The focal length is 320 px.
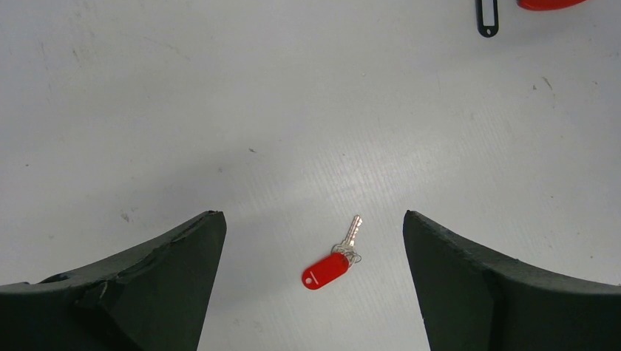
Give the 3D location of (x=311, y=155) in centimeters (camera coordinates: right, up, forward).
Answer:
(0.1, 2.0, 32.1)

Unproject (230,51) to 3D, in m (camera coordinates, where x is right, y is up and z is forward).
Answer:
(-0.080, 0.124, 0.321)

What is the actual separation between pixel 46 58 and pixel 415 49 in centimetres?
36.6

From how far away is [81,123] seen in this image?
1.020 feet

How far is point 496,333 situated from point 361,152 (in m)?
0.260

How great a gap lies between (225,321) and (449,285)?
10.67 inches

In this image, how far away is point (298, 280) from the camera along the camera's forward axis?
0.316 meters

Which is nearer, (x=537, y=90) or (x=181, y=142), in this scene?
(x=181, y=142)

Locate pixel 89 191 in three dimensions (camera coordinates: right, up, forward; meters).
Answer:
(-0.213, -0.015, 0.309)

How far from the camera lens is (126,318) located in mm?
75

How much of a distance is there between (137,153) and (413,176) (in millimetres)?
274

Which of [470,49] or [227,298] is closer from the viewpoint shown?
[227,298]

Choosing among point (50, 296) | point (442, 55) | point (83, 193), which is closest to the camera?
point (50, 296)

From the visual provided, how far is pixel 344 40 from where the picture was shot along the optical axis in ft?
1.073

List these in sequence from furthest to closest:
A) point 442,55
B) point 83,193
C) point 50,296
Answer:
point 442,55
point 83,193
point 50,296

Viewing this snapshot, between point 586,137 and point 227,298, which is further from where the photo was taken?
point 586,137

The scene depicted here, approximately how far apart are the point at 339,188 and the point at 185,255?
0.226m

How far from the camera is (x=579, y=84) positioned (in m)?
0.339

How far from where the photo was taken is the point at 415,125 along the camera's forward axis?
0.328 m

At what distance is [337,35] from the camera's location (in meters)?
0.327

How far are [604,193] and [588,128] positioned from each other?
2.85 inches

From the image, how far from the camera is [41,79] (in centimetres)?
31.1

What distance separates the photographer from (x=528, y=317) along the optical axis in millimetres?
60
